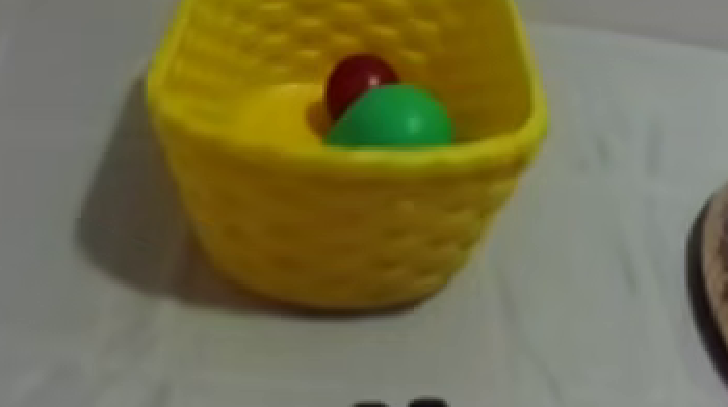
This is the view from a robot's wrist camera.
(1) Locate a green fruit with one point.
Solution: 390,123
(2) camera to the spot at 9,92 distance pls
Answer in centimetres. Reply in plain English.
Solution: About 52.6 centimeters.
